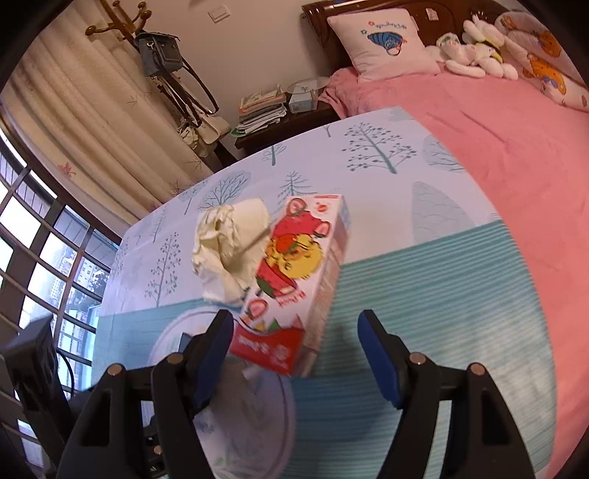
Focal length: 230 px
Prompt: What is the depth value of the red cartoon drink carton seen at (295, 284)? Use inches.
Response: approx. 5.6 inches

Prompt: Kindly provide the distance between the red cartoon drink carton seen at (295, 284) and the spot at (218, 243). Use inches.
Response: approx. 2.4 inches

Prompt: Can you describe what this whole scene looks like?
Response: A table with a tree-patterned cover and a blue-green section stands beside a bed with pink bedding, a pillow and soft toys. A red and white carton and a crumpled cream-coloured item lie on the table, with black gripper parts in the foreground. There is also a barred window, a beige curtain, a coat stand and a stack of books or magazines in the background.

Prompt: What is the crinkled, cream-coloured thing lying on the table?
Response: A crumpled piece of paper or cloth

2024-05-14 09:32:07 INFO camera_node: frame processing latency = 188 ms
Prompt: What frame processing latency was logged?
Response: 188 ms

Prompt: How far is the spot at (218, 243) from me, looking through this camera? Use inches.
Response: approx. 5.9 inches

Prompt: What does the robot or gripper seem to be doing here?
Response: It seems to be reaching toward the items on the table, perhaps to pick one up.

